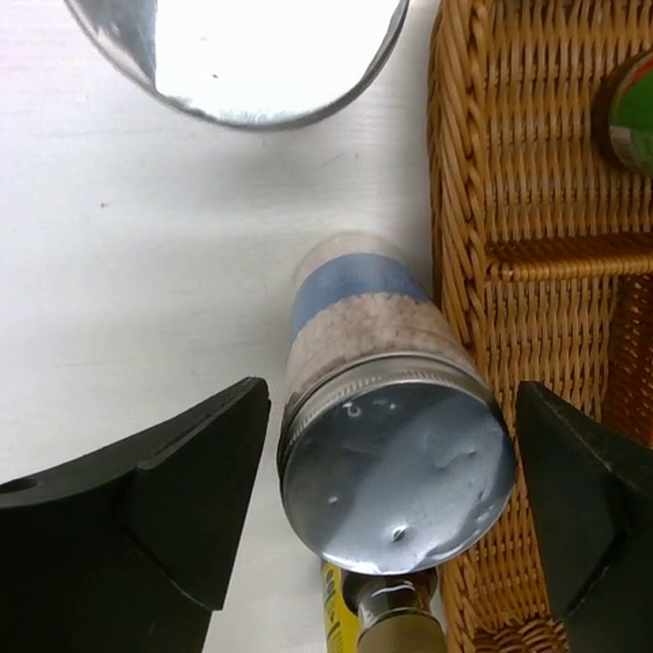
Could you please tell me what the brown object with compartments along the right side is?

A wicker basket

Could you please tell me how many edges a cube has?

12 edges

How much do the fingers need to go left or right to get in line with the shaker seen at [399, 470] (centimeters)? Leave out the unit. Use signs: + is right.

0.3

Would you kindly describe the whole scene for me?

Two dark gripper fingers are positioned on either side of a container with a shiny metal lid, seen from above on a pale surface. A woven brown basket runs along the right side with something green inside it. Another shiny round object is partly visible at the top, and a bottle-like item with a yellow label is partly visible at the bottom.

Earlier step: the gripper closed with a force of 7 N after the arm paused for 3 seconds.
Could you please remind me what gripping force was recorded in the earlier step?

7 N

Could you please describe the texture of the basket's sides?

The sides have a woven texture made of interlaced brown strands.

Can you see if the silver curve seen at [242, 61] is left of the fingertips?

Yes

